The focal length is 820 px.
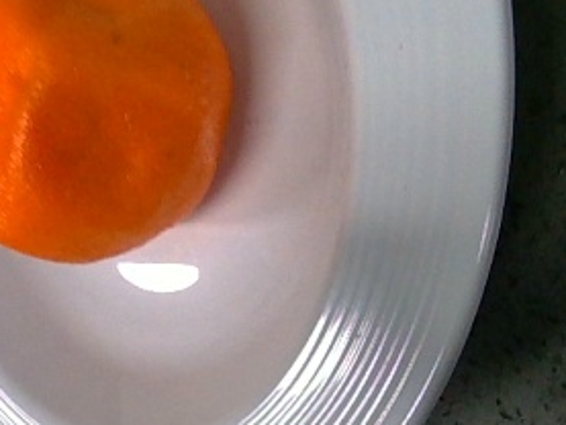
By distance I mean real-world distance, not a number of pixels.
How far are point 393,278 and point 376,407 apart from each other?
2.5cm

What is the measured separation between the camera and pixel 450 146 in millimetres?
141

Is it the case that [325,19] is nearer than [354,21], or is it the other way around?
[354,21]

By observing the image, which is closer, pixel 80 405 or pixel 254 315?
pixel 254 315

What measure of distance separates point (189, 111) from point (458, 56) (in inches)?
2.21

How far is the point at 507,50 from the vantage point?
0.133 m

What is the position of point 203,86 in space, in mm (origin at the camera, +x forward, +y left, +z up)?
(171, 17, 26)

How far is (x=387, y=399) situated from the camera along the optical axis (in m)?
0.152

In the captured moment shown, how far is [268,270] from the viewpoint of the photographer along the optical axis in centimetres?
19.3

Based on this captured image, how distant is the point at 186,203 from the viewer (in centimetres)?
18.4

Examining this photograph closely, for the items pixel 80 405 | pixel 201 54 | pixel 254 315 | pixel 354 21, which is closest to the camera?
pixel 354 21

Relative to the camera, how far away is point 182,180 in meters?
0.175

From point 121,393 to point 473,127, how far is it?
0.120 m

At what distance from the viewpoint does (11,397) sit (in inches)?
8.86

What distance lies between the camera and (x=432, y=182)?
0.471ft

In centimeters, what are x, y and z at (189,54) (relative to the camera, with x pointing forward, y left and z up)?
(16.8, 1.9, 3.2)

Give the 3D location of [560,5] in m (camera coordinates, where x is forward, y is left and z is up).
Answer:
(0.158, -0.049, 0.037)

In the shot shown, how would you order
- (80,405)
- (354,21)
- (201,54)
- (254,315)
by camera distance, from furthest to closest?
(80,405), (254,315), (201,54), (354,21)

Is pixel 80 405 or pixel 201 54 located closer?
pixel 201 54

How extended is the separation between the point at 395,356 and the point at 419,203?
0.092 ft

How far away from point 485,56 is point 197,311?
0.332 feet

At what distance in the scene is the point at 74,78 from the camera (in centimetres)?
15.4
